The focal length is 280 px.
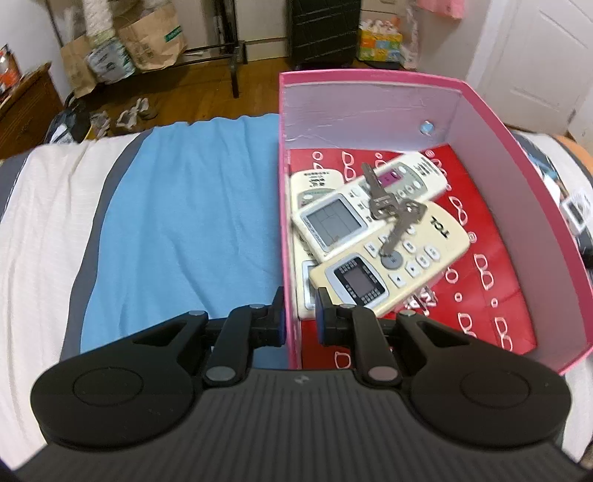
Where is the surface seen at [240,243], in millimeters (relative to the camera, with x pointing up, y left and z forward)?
(-11, 54, 252)

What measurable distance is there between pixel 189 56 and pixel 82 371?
65.39 inches

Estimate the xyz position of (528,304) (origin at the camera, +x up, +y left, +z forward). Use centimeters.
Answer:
(-6.3, -19.9, 17.5)

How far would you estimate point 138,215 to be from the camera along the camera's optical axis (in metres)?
0.275

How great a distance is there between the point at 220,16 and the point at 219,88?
0.526 metres

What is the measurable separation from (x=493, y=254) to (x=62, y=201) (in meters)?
0.527

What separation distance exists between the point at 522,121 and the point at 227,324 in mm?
1770

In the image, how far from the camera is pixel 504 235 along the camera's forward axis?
210 millimetres

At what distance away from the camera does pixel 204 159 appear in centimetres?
31.8

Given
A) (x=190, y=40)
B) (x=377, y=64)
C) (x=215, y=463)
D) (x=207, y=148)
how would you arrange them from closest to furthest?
(x=215, y=463) → (x=207, y=148) → (x=190, y=40) → (x=377, y=64)

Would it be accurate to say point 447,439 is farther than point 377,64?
No

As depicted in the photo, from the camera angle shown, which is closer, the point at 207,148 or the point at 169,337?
the point at 169,337

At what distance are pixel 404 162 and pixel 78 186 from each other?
419 millimetres

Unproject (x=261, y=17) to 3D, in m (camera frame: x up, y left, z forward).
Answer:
(1.106, 0.198, 1.114)

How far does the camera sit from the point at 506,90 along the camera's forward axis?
96.1cm

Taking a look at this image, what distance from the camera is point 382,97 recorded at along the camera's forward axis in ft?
0.848

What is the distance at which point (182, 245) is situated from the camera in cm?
25.3

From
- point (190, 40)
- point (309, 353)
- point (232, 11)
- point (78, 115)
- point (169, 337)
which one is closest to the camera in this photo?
point (169, 337)

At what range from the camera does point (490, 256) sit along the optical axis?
0.685 feet

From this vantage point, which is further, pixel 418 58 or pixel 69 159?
pixel 418 58

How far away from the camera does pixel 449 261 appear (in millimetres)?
175

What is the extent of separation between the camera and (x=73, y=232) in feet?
0.861

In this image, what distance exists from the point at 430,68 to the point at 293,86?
1.459m
